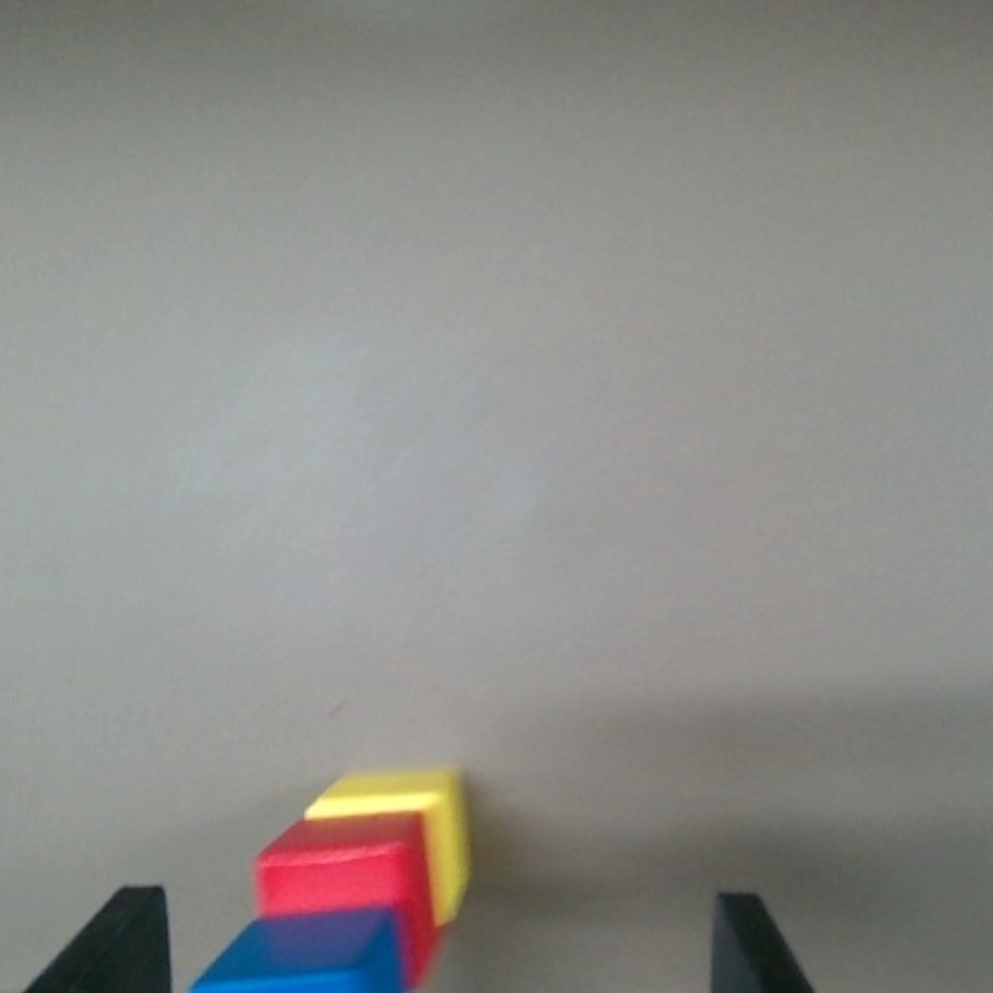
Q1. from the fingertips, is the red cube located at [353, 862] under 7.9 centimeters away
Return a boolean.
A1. false

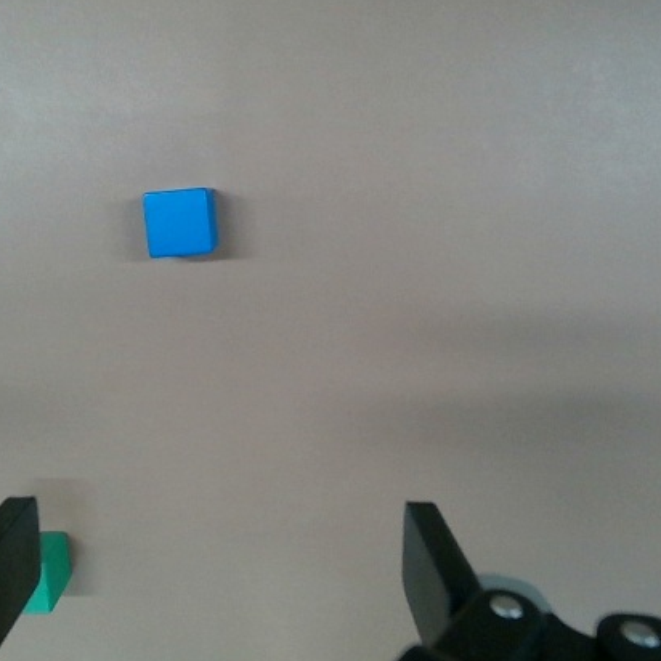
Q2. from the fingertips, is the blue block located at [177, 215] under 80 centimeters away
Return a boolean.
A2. true

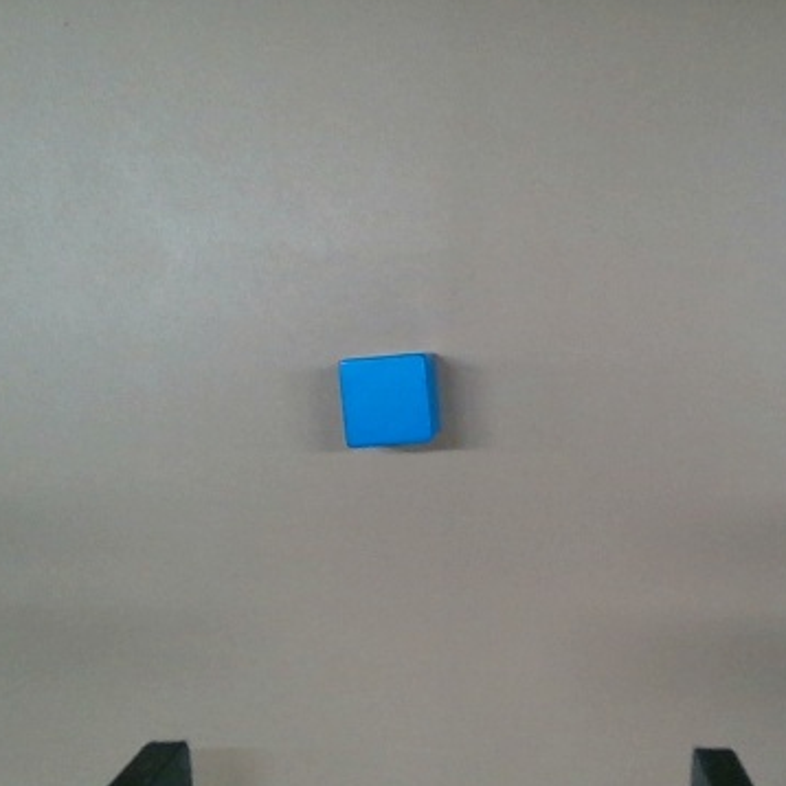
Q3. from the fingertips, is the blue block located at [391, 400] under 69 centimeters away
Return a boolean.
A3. true

